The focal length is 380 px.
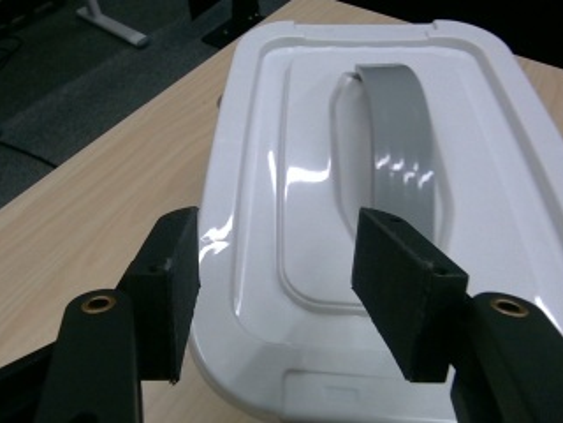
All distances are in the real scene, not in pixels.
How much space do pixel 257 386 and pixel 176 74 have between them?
5.426ft

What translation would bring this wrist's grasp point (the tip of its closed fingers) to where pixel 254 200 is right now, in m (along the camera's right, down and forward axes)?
(-0.012, -0.012, 0.065)

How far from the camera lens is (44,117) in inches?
56.30

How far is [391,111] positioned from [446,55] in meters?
0.106

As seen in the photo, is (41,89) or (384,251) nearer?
(384,251)

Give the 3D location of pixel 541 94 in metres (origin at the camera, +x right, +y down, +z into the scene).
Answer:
(0.271, -0.123, 0.427)

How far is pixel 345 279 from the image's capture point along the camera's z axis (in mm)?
155

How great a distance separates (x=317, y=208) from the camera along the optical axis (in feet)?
0.584

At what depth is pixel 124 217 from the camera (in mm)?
325

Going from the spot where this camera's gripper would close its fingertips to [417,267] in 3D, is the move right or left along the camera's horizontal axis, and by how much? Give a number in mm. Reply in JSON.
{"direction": "right", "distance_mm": 27}

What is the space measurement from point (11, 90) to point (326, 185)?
73.76 inches

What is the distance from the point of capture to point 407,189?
165 millimetres

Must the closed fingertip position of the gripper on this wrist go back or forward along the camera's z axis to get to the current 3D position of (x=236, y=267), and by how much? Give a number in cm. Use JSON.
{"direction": "forward", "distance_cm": 4.2}

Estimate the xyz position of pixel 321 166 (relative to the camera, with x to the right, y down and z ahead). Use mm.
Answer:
(19, -22, 191)

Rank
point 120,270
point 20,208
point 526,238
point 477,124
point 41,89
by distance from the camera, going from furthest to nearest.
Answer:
point 41,89 > point 20,208 > point 120,270 > point 477,124 > point 526,238

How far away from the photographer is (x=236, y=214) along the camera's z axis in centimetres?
16.8

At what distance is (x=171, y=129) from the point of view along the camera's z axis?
0.393 meters

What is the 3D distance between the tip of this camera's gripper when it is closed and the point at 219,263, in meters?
0.047

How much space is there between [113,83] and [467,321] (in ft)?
5.753

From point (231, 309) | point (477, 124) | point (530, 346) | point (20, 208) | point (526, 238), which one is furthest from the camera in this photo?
point (20, 208)

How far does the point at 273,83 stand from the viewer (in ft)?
0.745

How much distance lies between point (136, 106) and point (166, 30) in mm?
565

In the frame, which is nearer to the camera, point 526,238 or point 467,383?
point 467,383

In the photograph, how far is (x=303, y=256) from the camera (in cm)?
16.4

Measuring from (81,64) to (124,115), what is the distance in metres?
0.464

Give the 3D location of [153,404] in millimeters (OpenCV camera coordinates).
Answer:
(-83, 126, 240)

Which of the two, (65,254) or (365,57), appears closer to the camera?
(365,57)
